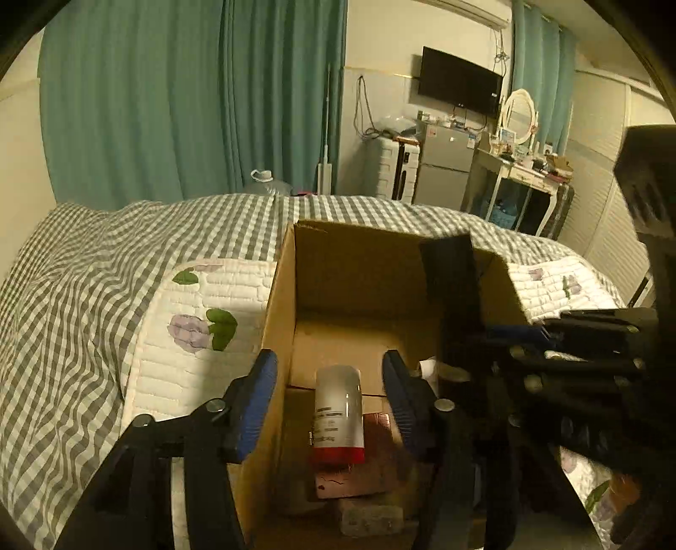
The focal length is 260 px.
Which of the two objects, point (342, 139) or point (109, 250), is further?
point (342, 139)

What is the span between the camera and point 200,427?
6.4cm

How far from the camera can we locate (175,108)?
955mm

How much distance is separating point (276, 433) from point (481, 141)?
7.506 feet

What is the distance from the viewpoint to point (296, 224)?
19.6 centimetres

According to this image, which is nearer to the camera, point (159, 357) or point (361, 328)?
point (159, 357)

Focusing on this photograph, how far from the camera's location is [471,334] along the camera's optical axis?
4.70 inches

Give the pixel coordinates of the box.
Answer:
(279, 305)

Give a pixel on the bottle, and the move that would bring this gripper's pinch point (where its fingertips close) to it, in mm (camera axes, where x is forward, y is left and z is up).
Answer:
(338, 416), offset (22, -7, -47)

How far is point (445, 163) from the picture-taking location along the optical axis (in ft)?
4.874

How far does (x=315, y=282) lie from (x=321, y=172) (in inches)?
77.43

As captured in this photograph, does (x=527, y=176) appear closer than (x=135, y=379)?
No

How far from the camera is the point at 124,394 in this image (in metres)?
0.156

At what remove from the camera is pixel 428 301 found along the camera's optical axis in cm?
24.6

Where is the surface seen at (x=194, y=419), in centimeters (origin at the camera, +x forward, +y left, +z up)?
(6.7, 4.2, -4.1)

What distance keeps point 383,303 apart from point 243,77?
2118mm

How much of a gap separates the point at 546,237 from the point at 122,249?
2.781 m

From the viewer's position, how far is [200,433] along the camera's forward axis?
62 millimetres

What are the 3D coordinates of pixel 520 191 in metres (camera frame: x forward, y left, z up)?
(1.780, -1.771, 0.898)
